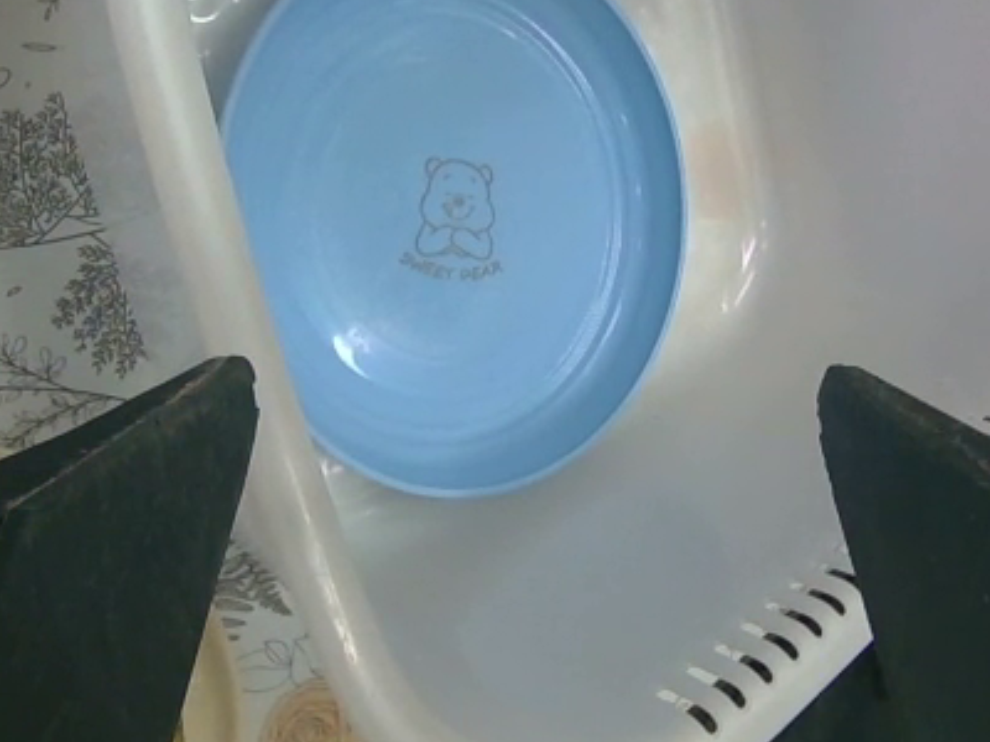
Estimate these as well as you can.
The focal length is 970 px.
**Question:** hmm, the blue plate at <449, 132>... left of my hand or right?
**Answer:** left

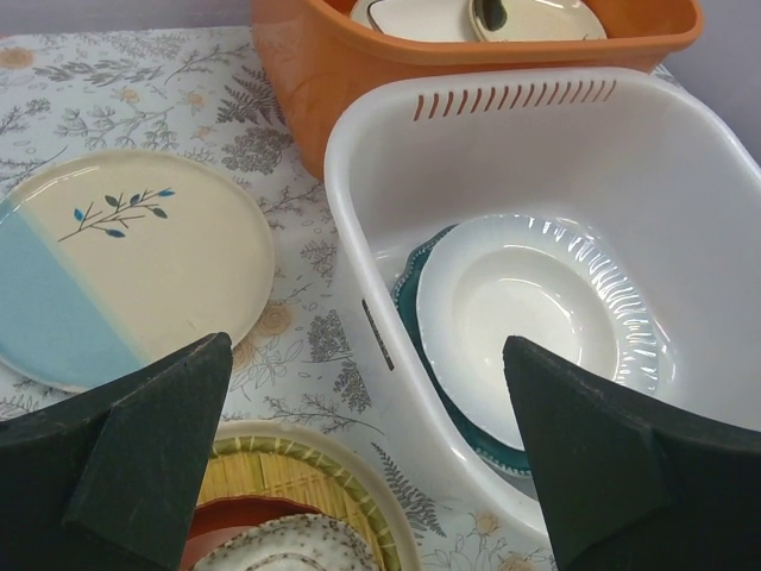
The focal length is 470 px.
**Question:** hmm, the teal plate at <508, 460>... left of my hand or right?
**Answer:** right

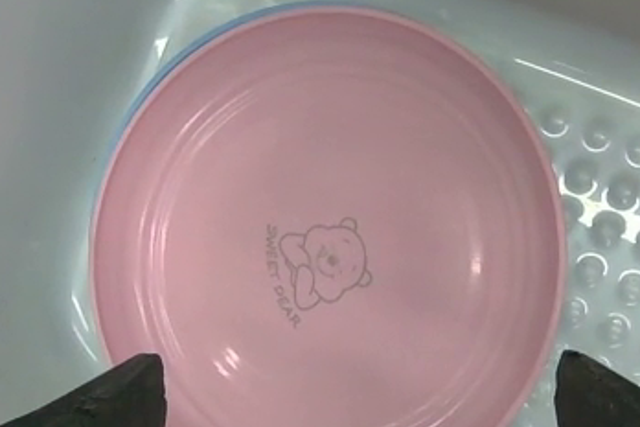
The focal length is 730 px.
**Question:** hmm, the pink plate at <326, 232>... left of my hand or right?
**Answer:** left

